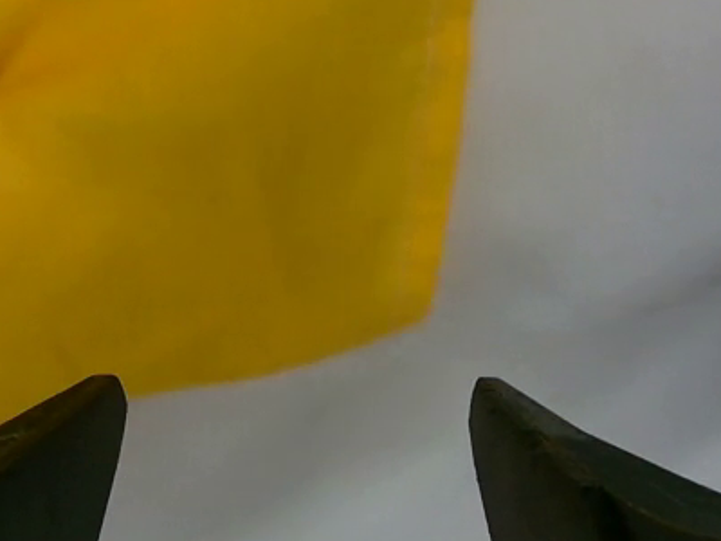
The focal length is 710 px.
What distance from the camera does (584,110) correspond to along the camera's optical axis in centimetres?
22.3

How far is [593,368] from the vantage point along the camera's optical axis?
9.94 inches

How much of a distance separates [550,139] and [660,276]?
0.06 meters

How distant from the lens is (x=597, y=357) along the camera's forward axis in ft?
0.82

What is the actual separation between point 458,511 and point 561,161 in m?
0.14

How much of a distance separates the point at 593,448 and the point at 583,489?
0.056ft

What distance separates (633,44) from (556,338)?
9.7 cm

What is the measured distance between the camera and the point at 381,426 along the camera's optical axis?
259mm

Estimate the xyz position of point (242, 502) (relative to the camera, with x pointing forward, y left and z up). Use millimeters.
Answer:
(268, 46, -91)

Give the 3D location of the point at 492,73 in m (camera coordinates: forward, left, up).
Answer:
(0.219, -0.040, 0.059)

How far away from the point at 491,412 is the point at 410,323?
0.11m

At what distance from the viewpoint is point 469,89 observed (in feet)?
0.72

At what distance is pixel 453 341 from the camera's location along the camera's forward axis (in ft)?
0.81

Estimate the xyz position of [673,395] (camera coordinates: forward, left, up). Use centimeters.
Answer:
(25.7, -11.2, -4.5)

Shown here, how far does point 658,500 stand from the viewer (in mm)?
81

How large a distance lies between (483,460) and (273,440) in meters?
0.14

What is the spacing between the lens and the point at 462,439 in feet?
0.86

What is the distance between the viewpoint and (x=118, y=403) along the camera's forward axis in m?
0.15
